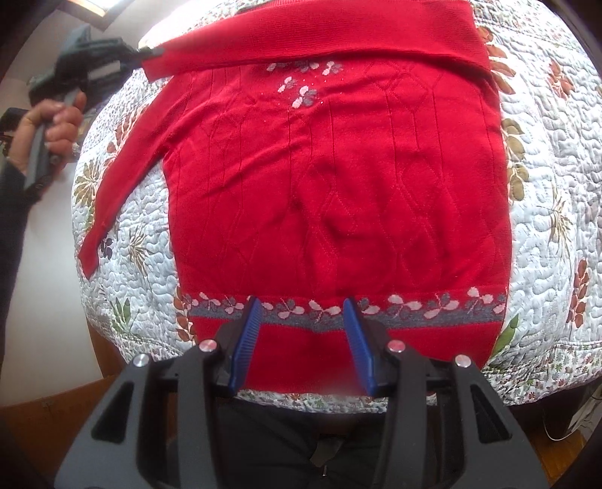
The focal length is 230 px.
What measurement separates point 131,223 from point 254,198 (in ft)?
0.889

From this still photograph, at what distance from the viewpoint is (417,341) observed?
0.620ft

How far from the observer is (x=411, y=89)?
17.4 centimetres

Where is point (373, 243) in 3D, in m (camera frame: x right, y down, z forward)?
(0.062, -0.002, 0.197)

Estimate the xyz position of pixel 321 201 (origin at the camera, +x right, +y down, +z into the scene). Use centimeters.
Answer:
(1.7, -4.2, 21.0)

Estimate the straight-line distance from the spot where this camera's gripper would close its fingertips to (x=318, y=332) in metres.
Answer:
0.108

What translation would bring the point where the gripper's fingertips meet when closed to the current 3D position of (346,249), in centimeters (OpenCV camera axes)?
(3.9, -3.4, 7.6)

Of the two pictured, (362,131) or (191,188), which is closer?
(362,131)

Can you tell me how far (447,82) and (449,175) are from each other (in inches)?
4.41

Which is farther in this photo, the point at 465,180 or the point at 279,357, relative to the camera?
the point at 279,357

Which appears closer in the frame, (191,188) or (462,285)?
(462,285)

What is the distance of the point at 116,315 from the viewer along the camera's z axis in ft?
1.183

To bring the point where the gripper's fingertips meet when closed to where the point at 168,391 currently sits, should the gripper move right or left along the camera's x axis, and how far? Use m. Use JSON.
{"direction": "left", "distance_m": 0.051}

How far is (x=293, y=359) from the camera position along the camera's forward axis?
0.800 ft

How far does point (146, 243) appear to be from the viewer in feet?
1.020

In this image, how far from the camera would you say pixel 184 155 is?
0.272 m

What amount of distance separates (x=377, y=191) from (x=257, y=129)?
0.148m

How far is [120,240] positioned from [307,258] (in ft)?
1.219

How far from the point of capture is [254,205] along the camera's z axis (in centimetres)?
23.5

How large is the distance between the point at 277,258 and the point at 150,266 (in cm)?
23.6

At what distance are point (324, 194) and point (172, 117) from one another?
290mm

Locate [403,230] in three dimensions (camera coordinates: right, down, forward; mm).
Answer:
(88, -14, 187)

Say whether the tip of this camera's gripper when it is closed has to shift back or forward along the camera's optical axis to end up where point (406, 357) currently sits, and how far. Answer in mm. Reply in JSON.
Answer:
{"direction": "back", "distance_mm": 59}

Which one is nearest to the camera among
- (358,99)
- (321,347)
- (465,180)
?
(465,180)

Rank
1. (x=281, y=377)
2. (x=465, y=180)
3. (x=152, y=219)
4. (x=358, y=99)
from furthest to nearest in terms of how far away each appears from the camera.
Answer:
(x=152, y=219) > (x=281, y=377) > (x=358, y=99) > (x=465, y=180)

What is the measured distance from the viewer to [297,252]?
22.2cm

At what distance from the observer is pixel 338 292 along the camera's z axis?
0.691 feet
